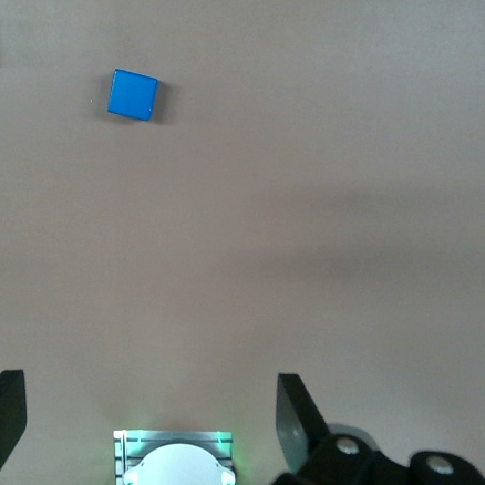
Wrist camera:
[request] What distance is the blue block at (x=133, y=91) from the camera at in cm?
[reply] 49.2 cm
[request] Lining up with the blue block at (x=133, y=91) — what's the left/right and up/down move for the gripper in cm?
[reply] left 4.5 cm and up 17.6 cm
